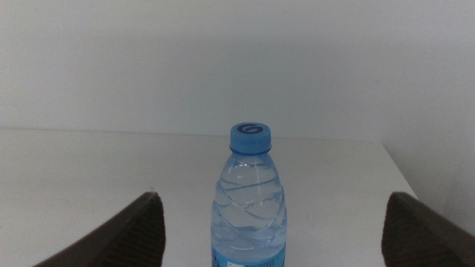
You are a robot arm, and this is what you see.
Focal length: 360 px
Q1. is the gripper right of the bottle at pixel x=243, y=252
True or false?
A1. True.

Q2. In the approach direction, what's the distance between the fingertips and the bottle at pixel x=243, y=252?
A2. 4.9 in more.

